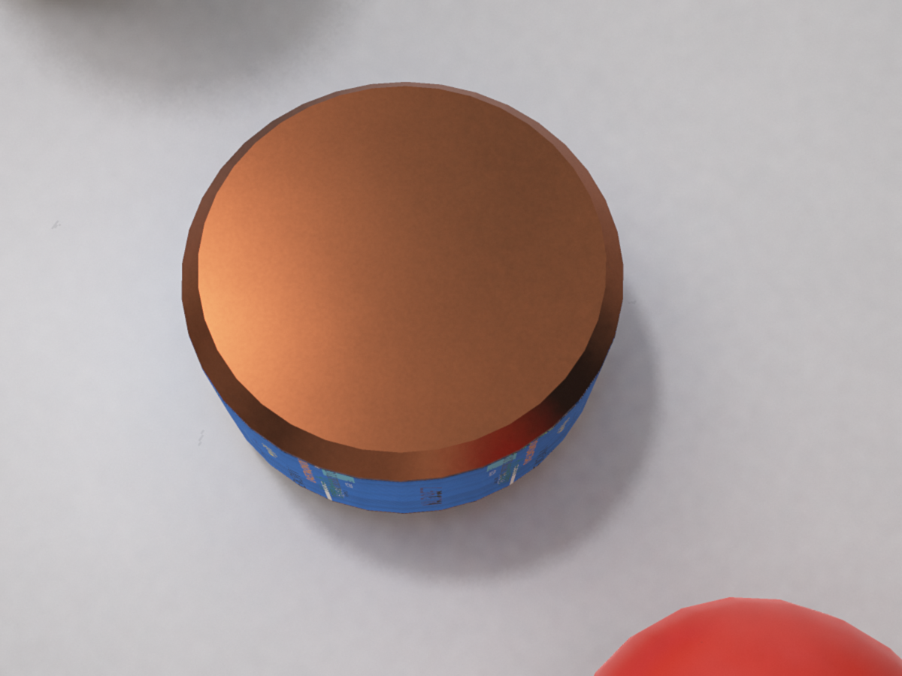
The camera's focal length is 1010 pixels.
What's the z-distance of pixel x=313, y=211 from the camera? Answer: Close to 194 millimetres.
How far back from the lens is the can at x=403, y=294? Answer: I'd say 188 millimetres.
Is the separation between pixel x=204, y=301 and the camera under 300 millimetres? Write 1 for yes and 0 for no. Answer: 1
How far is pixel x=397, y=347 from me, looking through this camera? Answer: Maybe 184 millimetres.
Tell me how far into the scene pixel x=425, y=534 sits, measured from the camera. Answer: 206 millimetres or so.
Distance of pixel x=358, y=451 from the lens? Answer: 177 millimetres, roughly.
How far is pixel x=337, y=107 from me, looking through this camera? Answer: I'd estimate 203 millimetres.
